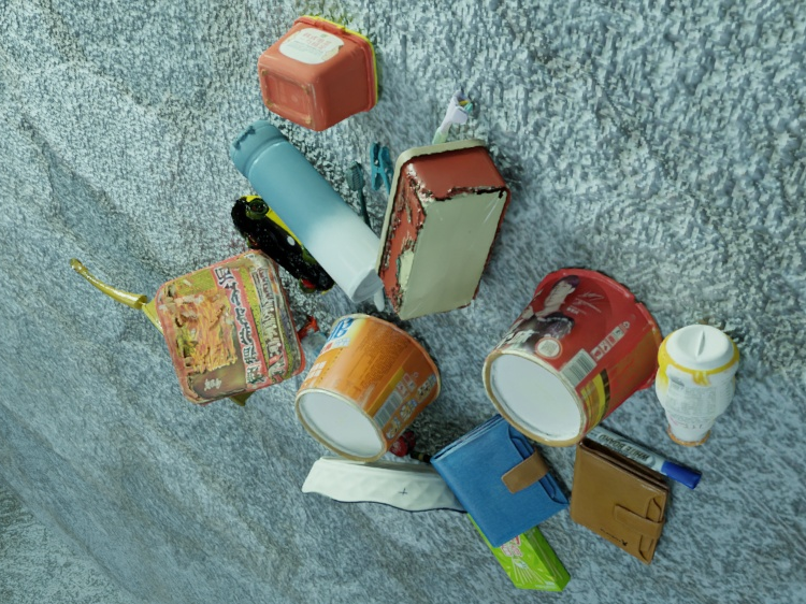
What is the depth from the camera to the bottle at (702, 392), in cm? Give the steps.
Edge pixels: (704, 324), (683, 445)
Actual span parallel to the image plane ≈ 10.3 cm
Apparent span = sqrt((704 - 683)^2 + (445 - 324)^2) = 123 px
Focal length ≈ 990 px
Distance = focal length * actual span / apparent span = 990 * 10.3 / 123 = 82.9 cm
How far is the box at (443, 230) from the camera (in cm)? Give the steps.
Edge pixels: (462, 140), (423, 316)
Actual span parallel to the image plane ≈ 16.2 cm
Apparent span = sqrt((462 - 423)^2 + (316 - 140)^2) = 180 px
Distance = focal length * actual span / apparent span = 990 * 16.2 / 180 = 89.1 cm
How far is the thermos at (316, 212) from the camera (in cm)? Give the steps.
Edge pixels: (240, 134), (381, 294)
Actual span parallel to the image plane ≈ 22.1 cm
Apparent span = sqrt((381 - 240)^2 + (294 - 134)^2) = 213 px
Distance = focal length * actual span / apparent span = 990 * 22.1 / 213 = 102.7 cm
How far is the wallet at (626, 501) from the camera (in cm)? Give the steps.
Edge pixels: (573, 477), (665, 521)
Actual span parallel to the image plane ≈ 10.6 cm
Apparent span = sqrt((665 - 573)^2 + (521 - 477)^2) = 102 px
Distance = focal length * actual span / apparent span = 990 * 10.6 / 102 = 102.9 cm
